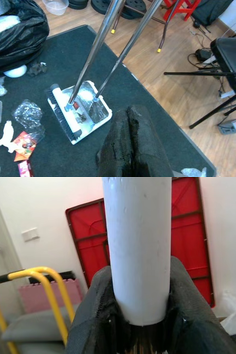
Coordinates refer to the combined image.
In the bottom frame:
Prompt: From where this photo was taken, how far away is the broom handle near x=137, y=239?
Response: approx. 2.2 inches

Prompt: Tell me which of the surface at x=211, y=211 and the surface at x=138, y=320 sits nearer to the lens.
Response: the surface at x=138, y=320

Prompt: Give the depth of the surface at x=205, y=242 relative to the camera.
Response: approx. 37.4 inches

